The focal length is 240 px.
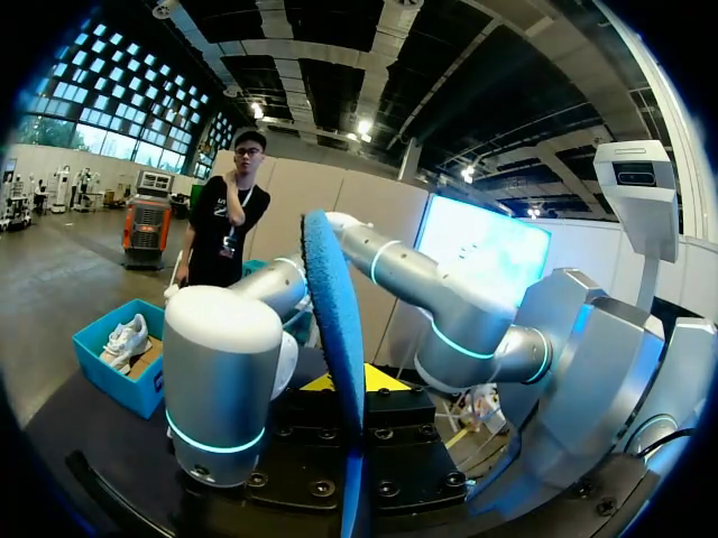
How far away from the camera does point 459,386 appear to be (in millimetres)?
327

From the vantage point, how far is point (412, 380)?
2394 millimetres

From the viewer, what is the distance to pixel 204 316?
0.124 m

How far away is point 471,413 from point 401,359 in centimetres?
96.1

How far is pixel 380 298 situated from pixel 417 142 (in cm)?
501.6

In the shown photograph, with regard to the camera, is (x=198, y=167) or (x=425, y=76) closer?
(x=425, y=76)

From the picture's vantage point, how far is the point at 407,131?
5.317 m

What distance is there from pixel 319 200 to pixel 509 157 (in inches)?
200.82

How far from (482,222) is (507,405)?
1.562 metres

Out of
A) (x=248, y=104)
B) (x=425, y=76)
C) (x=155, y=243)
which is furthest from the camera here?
(x=248, y=104)

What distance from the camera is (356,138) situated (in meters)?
6.257

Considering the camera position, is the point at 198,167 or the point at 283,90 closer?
the point at 283,90

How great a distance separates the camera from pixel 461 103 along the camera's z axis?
3373mm

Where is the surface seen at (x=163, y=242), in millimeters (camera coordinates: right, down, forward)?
(-2962, -488, 2706)

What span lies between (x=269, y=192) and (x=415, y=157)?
4703mm

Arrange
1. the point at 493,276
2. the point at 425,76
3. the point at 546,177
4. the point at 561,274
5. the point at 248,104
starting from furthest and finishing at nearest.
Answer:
the point at 248,104 → the point at 546,177 → the point at 425,76 → the point at 493,276 → the point at 561,274

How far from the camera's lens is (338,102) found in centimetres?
489.5

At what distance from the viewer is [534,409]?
34.2 centimetres

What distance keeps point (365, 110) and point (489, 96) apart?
3049 millimetres

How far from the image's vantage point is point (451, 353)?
0.319 m

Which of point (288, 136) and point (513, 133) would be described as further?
point (288, 136)

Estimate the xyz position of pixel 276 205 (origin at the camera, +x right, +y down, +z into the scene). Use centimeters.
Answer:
(-79.9, -68.3, 218.8)

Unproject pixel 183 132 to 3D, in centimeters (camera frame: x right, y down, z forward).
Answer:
(-485.1, -396.4, 437.7)
